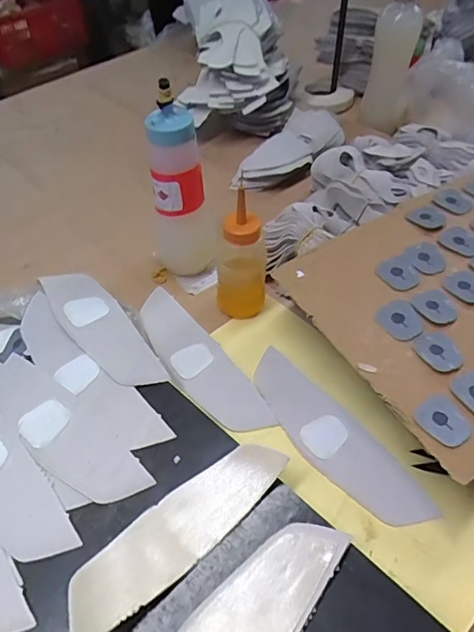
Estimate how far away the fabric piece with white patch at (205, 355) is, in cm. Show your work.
Endpoints: (146, 300), (260, 429)
True size ~ 17.1 cm
Size in pixels = sqrt((260 - 146)**2 + (429 - 300)**2) = 172 px
Focal length ~ 480 px
Distance from the camera = focal length * true size / size in pixels = 480 * 17.1 / 172 = 47.7 cm
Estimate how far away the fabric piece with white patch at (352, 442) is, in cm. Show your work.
Endpoints: (260, 361), (426, 521)
True size ~ 20.3 cm
Size in pixels = sqrt((426 - 260)**2 + (521 - 361)**2) = 231 px
Distance from the camera = focal length * true size / size in pixels = 480 * 20.3 / 231 = 42.2 cm
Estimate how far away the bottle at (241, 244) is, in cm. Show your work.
Endpoints: (241, 186), (241, 319)
True size ~ 13.0 cm
Size in pixels = 319 - 186 = 133 px
Distance from the camera = focal length * true size / size in pixels = 480 * 13.0 / 133 = 46.9 cm
